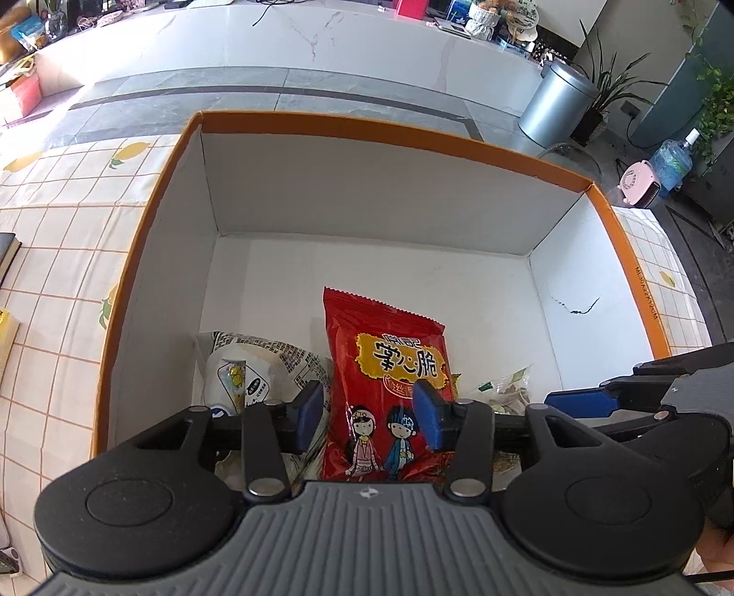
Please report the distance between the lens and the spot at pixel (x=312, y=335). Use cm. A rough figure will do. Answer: About 23 cm.
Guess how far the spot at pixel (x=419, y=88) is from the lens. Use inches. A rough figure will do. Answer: About 50 in.
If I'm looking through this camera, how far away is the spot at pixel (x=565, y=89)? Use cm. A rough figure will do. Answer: About 104 cm.
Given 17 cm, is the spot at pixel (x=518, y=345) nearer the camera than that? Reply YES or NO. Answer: NO.
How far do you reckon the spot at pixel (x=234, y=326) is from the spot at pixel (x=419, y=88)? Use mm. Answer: About 1470 mm.
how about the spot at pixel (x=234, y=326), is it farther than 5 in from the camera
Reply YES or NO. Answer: YES.
